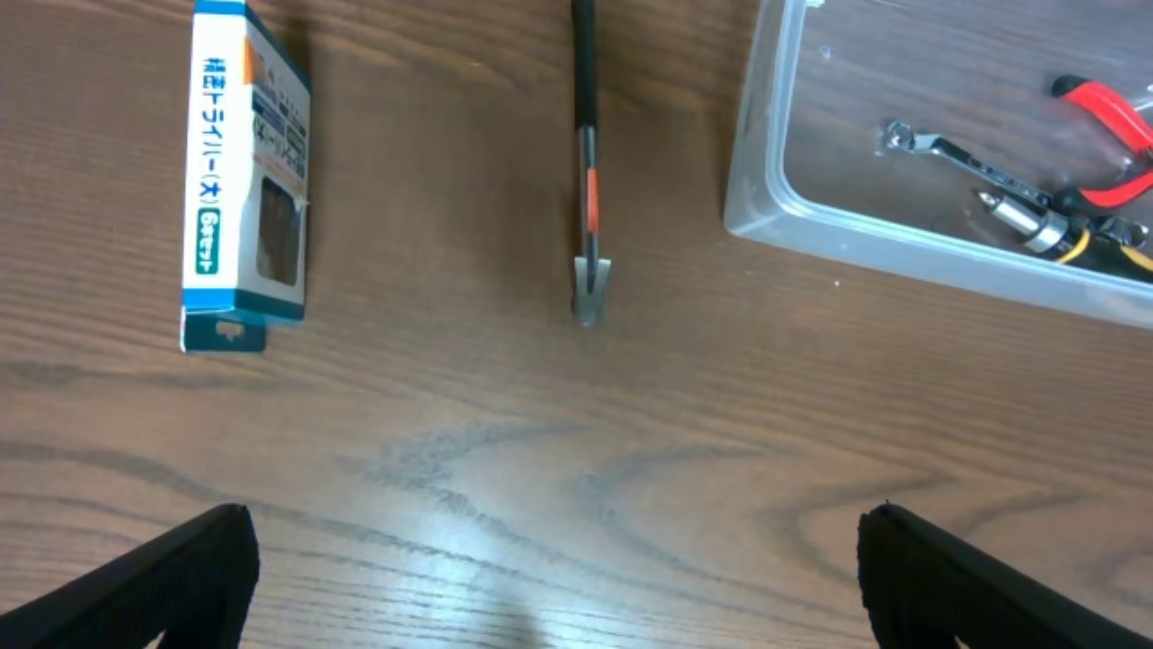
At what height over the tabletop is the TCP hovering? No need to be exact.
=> 224 mm.
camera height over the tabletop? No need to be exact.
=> 321 mm.
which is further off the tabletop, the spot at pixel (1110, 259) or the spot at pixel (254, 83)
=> The spot at pixel (254, 83).
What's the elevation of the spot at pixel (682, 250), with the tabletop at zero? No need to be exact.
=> 0 mm.
